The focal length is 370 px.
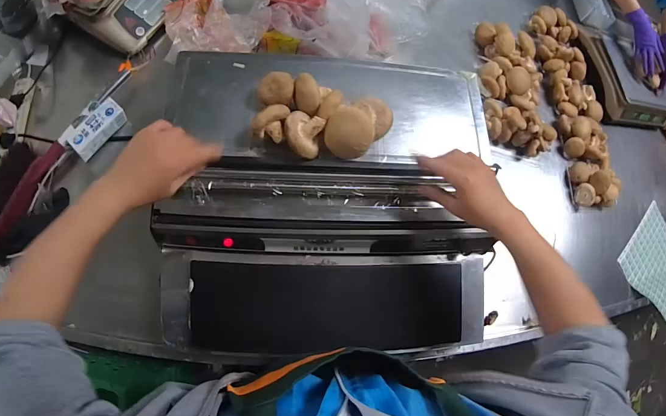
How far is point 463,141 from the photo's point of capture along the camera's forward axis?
0.528 m

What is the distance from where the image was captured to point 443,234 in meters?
0.516

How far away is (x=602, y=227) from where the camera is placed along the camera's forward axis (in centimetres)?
73.7

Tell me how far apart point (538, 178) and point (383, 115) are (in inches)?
19.01

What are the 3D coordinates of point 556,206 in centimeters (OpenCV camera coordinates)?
(49.4, 0.6, 72.3)

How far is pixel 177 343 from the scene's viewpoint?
0.481 metres

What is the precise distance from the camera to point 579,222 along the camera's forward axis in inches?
28.50

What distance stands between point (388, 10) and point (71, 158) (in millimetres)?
720

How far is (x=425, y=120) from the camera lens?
53.0 cm

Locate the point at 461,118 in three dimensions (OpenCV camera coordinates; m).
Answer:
(0.199, -0.137, 0.542)

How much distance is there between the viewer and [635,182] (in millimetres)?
810

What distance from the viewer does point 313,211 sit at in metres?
0.473

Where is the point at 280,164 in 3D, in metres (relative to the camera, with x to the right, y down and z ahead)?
(-0.066, -0.055, 0.467)

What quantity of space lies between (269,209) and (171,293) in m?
0.185

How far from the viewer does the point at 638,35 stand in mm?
715
